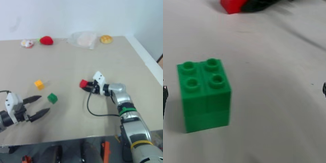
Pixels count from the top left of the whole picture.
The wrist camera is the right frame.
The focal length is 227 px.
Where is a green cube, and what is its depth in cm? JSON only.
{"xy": [204, 94], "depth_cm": 13.5}
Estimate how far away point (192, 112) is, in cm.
14.3
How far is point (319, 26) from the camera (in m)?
0.269
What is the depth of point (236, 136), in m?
0.157
